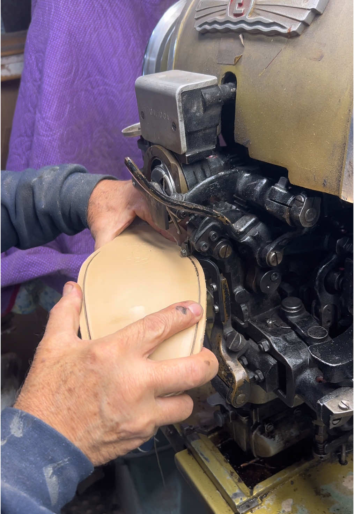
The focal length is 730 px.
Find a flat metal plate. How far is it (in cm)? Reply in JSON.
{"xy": [166, 106], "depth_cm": 61.5}
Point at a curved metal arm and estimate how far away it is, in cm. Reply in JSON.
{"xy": [172, 200], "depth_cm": 61.2}
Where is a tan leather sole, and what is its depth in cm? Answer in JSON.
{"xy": [140, 288], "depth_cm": 65.5}
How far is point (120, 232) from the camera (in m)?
0.761
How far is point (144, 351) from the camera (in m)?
0.587
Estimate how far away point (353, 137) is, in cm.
52.8
